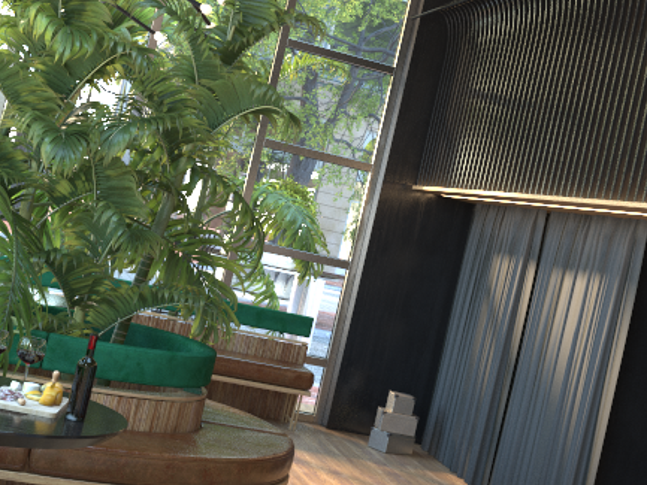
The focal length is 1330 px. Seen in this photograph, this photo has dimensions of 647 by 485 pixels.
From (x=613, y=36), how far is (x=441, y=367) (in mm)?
3792

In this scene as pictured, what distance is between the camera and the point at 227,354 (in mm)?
10191

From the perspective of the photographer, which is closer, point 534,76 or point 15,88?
point 15,88

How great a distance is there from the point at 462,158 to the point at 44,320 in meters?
4.14

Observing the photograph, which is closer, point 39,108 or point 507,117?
point 39,108

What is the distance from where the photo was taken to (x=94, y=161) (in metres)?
6.54

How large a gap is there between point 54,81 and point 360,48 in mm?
4522

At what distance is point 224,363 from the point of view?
10.0 m

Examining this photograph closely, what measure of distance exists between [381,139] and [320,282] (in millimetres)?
1266

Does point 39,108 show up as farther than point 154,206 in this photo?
No

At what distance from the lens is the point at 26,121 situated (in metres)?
6.15

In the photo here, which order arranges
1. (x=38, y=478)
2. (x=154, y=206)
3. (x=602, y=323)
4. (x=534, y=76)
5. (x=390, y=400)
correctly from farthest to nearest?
(x=390, y=400) > (x=534, y=76) > (x=602, y=323) > (x=154, y=206) > (x=38, y=478)

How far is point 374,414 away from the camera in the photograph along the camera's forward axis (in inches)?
424

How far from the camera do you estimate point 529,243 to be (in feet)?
30.6

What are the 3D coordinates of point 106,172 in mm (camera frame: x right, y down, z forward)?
(-1031, -340, 6567)

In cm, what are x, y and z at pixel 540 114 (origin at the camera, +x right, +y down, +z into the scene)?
(139, -83, 845)

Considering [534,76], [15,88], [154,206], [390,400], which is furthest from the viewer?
[390,400]

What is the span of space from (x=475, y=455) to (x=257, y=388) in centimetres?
205

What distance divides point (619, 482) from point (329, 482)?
1.83 metres

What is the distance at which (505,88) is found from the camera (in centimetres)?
913

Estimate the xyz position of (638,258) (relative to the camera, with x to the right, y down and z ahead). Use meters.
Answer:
(1.84, 0.10, 7.62)

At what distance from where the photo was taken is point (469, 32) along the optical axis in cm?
1020

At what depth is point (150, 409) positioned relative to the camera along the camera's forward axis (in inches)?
249
